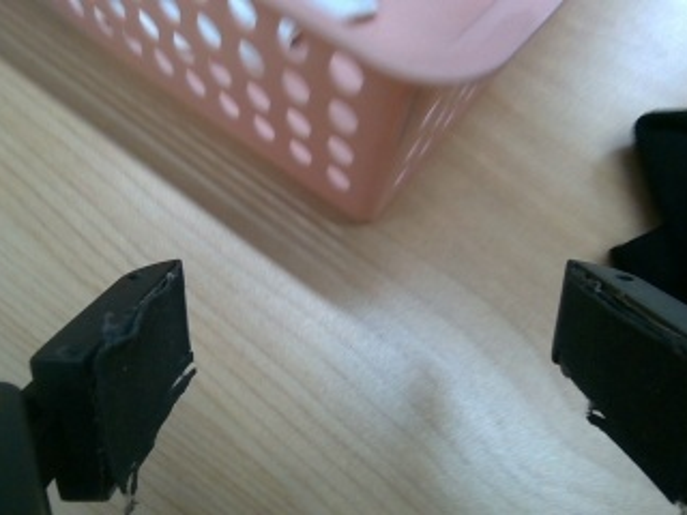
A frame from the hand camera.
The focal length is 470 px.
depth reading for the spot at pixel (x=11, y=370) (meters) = 0.14
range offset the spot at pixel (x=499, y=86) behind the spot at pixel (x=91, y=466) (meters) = 0.13
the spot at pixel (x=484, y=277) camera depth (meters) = 0.16
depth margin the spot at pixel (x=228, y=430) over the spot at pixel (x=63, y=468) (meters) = 0.07
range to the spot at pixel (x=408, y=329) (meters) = 0.15
